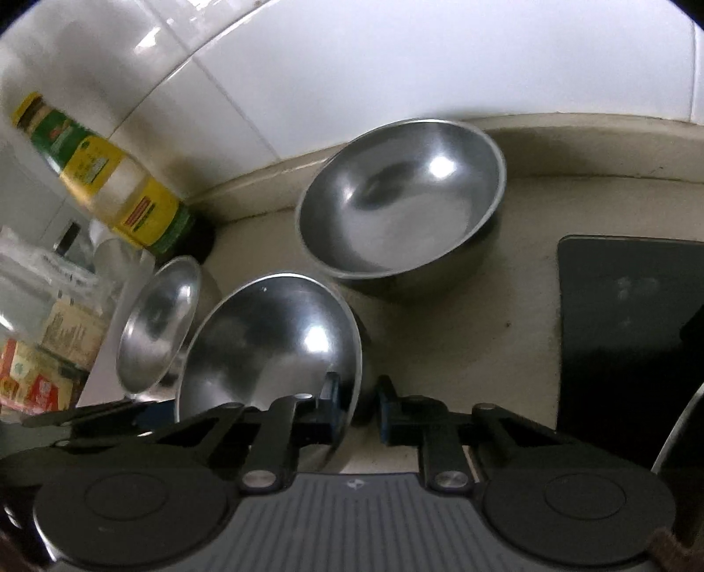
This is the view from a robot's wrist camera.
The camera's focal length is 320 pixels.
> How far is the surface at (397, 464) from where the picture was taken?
around 0.146 m
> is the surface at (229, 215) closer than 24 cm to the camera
no
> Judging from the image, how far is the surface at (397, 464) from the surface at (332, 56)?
around 0.234 m
